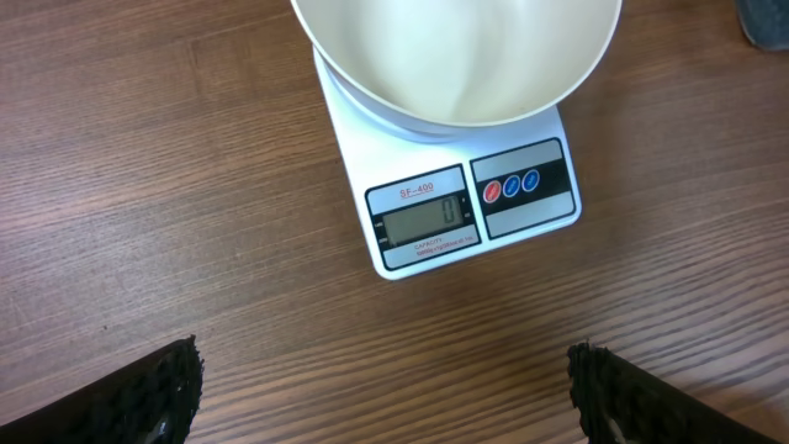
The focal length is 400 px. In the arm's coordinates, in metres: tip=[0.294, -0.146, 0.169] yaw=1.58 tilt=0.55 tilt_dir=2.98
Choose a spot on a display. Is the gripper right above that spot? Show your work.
Display: at (434, 216)
Going straight down, the gripper lands at: (365, 294)
Error right in the picture ≈ 0.043 m
Error up in the picture ≈ 0.053 m
Picture right, in the arm's axes = (cos(yaw), sin(yaw)) = (cos(1.58), sin(1.58)) = (-0.009, 1.000)
Picture up, in the arm's axes = (-sin(yaw), cos(yaw)) = (-1.000, -0.009)
Move = error right × picture right + error up × picture up = 0.043 × (-0.009, 1.000) + 0.053 × (-1.000, -0.009) = (-0.053, 0.043) m
Goal = tip + move = (0.294, -0.146) + (-0.053, 0.043) = (0.241, -0.103) m
Length of the move = √((-0.053)² + 0.043²) = 0.068 m
Lined up (within 0.02 m)? 0.068 ≥ 0.02, so no
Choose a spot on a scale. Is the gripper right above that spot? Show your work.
Scale: at (461, 195)
Going straight down, the gripper lands at: (365, 294)
Error right in the picture ≈ 0.062 m
Error up in the picture ≈ 0.066 m
Picture right, in the arm's axes = (cos(yaw), sin(yaw)) = (cos(1.58), sin(1.58)) = (-0.009, 1.000)
Picture up, in the arm's axes = (-sin(yaw), cos(yaw)) = (-1.000, -0.009)
Move = error right × picture right + error up × picture up = 0.062 × (-0.009, 1.000) + 0.066 × (-1.000, -0.009) = (-0.067, 0.061) m
Goal = tip + move = (0.294, -0.146) + (-0.067, 0.061) = (0.227, -0.085) m
Length of the move = √((-0.067)² + 0.061²) = 0.091 m
Lined up (within 0.02 m)? 0.091 ≥ 0.02, so no
